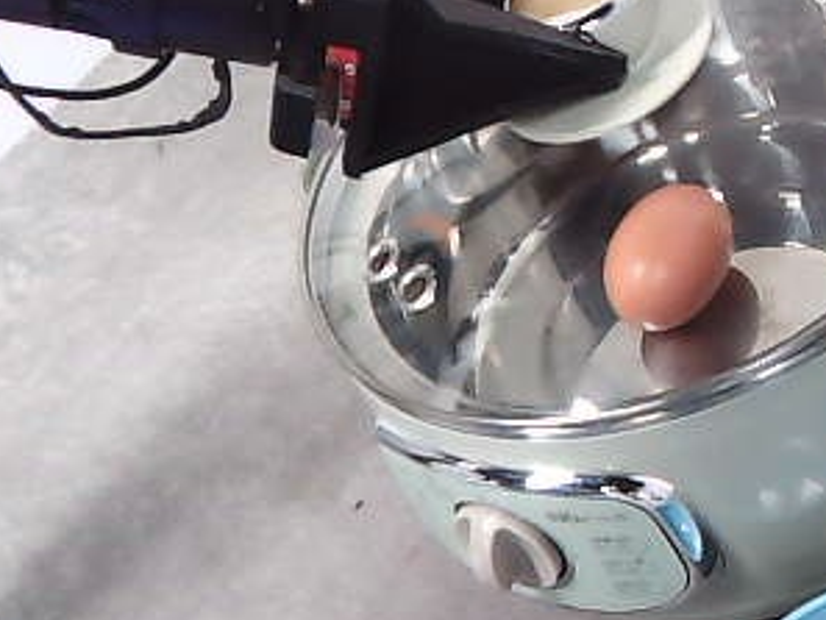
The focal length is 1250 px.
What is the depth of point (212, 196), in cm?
72.5
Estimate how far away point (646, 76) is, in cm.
36.2
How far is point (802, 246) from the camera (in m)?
0.485
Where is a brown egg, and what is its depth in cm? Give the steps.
Position in the image: (668, 257)
Endpoints: (615, 308), (720, 204)
Span in the image = sqrt((720 - 615)**2 + (308 - 204)**2) = 148 px
True span ~ 5.2 cm
Distance from the camera = focal length * true span / span in the image = 1250 * 5.2 / 148 = 43.9 cm
